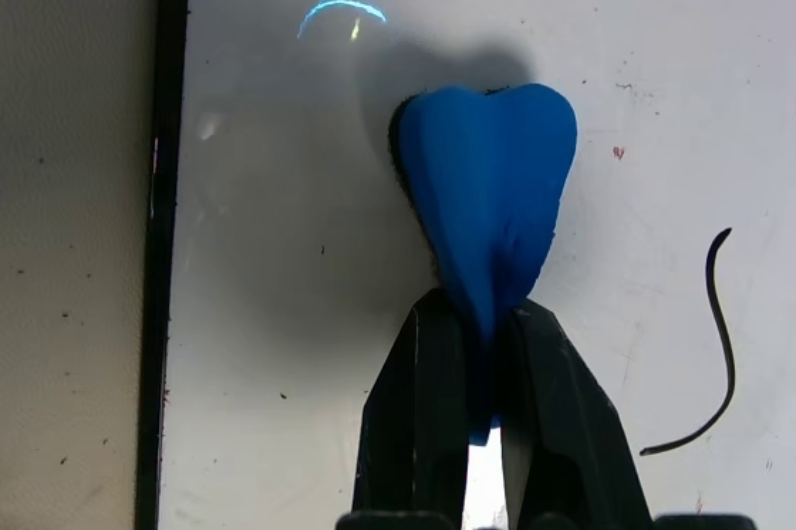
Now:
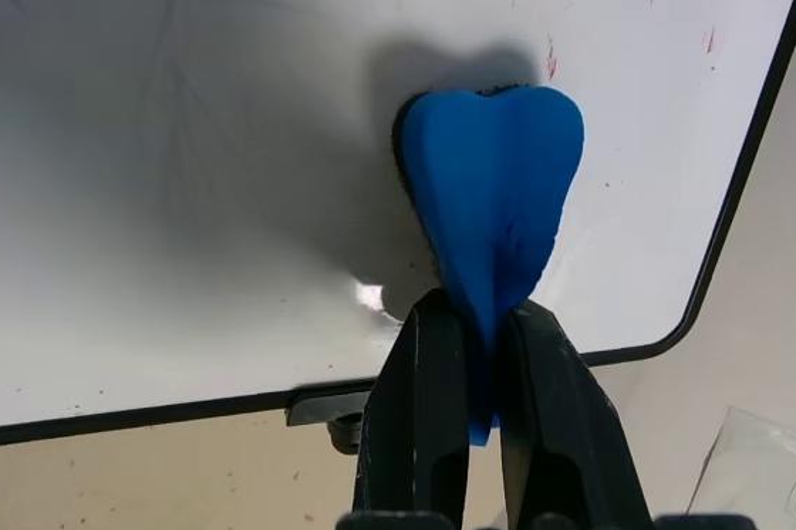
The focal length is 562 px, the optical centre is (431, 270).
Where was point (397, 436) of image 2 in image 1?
on the gripper
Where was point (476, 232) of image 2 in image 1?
moved
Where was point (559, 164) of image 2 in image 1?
on the gripper
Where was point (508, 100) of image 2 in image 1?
on the gripper
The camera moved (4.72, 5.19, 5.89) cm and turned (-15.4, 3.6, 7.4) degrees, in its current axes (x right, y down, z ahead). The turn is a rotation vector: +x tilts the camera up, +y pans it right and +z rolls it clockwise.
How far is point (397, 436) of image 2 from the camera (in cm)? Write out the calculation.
In image 1: it moves with the camera, so can't triangulate
Depth by eye ≈ 8.1 cm
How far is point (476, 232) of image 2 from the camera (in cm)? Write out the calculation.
In image 1: it moved, so can't triangulate
Depth by eye ≈ 10.8 cm
